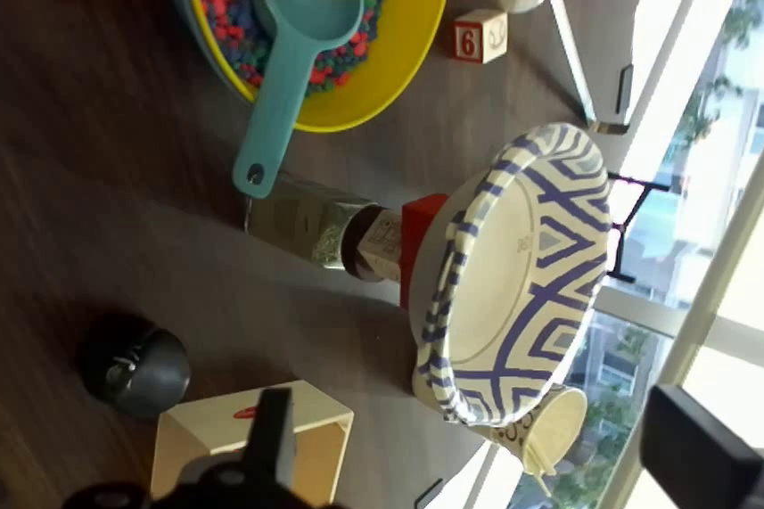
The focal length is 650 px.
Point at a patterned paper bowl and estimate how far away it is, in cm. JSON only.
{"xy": [513, 246], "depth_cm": 35.8}
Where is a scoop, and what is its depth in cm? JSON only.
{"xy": [312, 25], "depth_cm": 34.6}
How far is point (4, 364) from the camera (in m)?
0.360
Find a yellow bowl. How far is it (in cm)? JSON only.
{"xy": [335, 110], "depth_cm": 37.8}
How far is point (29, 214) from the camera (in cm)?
33.9
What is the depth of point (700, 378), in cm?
102.3
